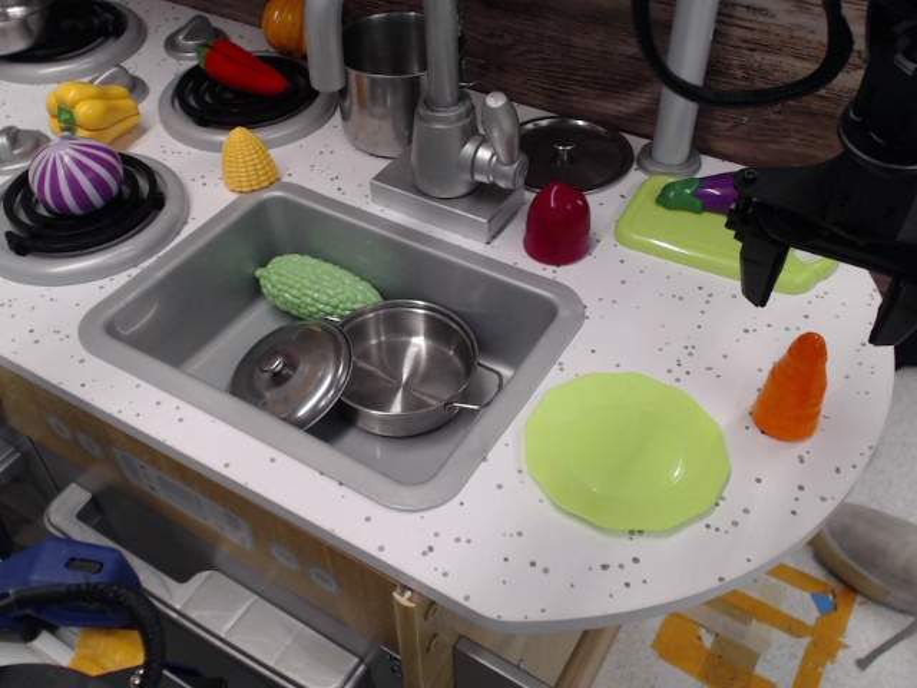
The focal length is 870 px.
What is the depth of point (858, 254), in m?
0.357
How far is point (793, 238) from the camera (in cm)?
36.8
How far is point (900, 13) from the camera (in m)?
0.231
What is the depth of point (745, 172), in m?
0.361
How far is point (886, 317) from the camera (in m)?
0.366
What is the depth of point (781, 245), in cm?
36.6
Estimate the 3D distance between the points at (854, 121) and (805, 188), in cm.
4.6
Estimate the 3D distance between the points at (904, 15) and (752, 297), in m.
0.179
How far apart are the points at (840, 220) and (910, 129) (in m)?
0.055
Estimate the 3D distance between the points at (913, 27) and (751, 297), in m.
0.140
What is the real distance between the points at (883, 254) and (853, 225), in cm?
2.7
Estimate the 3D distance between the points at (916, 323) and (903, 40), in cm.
12.8
